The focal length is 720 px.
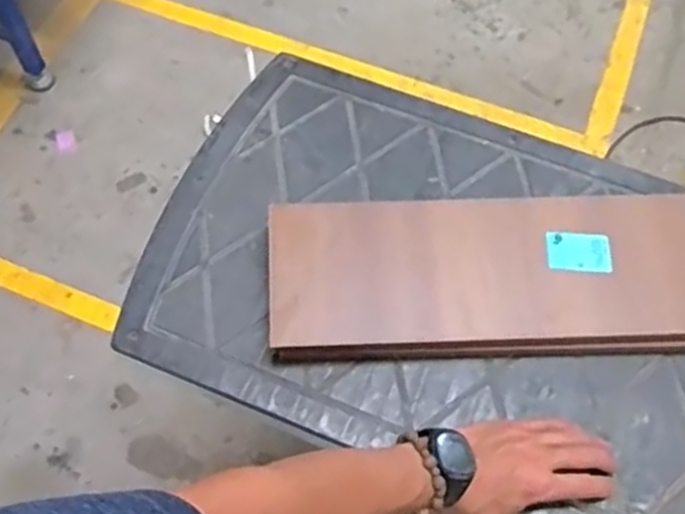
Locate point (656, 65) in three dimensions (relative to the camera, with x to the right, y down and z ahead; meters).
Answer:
(0.806, -0.493, 1.873)

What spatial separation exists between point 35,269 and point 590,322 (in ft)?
4.087

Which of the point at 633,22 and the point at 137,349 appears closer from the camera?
the point at 137,349

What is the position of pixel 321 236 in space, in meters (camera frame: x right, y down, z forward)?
(-0.020, -0.020, 0.697)

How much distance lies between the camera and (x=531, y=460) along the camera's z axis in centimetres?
59.8

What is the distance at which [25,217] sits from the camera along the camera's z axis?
161.1 cm

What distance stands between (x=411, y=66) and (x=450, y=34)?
14.3 cm

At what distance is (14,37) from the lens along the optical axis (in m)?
1.556

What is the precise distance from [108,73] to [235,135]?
3.808ft

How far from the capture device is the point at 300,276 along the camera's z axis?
679 millimetres

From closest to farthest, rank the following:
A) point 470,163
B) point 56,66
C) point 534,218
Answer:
1. point 534,218
2. point 470,163
3. point 56,66

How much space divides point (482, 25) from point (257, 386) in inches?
59.90

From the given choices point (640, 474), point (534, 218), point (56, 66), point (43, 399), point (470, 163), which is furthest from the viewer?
point (56, 66)

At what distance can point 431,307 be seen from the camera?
2.190 ft

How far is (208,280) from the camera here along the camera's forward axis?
71.3 cm

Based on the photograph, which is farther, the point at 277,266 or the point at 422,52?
the point at 422,52

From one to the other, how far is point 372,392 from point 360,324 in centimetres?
6.5

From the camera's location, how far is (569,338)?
2.171 feet

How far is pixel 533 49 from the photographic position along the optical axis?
6.227 feet

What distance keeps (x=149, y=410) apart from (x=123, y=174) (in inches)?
22.11

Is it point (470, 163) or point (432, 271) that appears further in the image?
point (470, 163)

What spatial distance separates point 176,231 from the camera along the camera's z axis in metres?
0.730

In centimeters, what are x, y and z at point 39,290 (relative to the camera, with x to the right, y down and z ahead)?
(-64.0, 7.1, 151.2)
